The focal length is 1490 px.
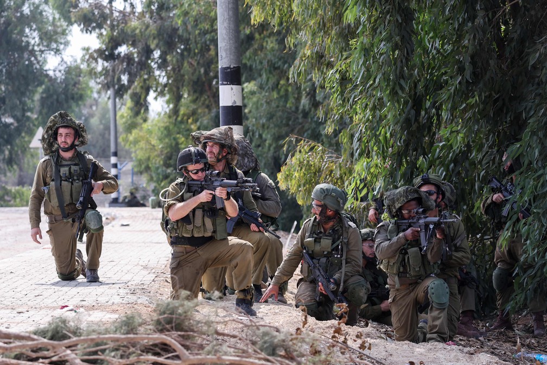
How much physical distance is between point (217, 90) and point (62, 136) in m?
31.5

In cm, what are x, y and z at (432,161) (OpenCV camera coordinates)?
(181, -24, 1694)

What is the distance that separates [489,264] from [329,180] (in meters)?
4.06

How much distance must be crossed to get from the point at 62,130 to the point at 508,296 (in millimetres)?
5484

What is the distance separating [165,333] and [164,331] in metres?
0.75

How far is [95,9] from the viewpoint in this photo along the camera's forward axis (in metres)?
56.1

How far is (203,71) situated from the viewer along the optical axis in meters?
46.7

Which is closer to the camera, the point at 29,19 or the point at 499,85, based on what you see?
the point at 499,85

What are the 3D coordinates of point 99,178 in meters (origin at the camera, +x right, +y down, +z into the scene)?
(-2.04, -0.05, 17.48)

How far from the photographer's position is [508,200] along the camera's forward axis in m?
15.5

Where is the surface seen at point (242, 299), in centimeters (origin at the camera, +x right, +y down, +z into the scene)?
(-28, 108, 1380)

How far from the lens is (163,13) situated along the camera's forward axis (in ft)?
158

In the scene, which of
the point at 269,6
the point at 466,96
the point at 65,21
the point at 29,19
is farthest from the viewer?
the point at 29,19

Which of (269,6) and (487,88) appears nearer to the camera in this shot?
(487,88)

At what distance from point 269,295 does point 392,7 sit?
345cm

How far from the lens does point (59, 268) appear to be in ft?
57.5

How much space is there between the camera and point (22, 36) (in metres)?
78.9

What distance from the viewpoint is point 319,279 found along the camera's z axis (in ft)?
48.4

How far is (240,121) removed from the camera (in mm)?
17312

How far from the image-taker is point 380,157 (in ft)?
56.4

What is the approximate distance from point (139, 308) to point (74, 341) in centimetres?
618

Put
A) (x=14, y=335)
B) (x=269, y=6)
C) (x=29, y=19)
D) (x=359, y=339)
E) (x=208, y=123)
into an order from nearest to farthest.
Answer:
1. (x=14, y=335)
2. (x=359, y=339)
3. (x=269, y=6)
4. (x=208, y=123)
5. (x=29, y=19)

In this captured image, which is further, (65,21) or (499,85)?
(65,21)
